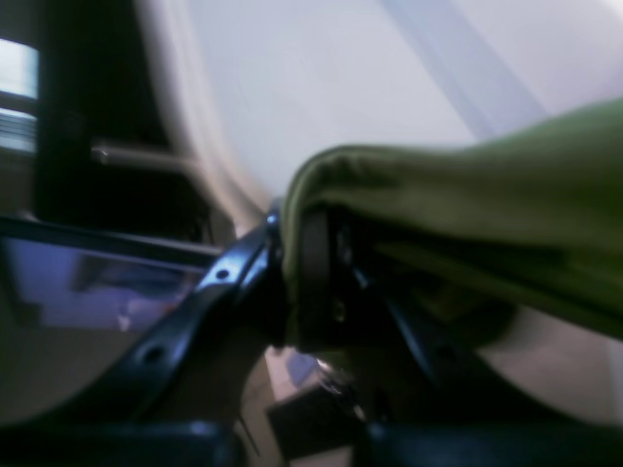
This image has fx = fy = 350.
Checking the spot at pixel column 400, row 314 against the spot at pixel column 311, row 234, the one with less depth is the spot at pixel column 400, row 314.
Between the spot at pixel column 132, row 393 and the spot at pixel column 324, row 279, the one that comes first in depth is the spot at pixel column 132, row 393.
The spot at pixel column 294, row 254 is at a depth of 3.8 in.
The distance between the lens and the spot at pixel column 83, row 403 is 2.0 in.
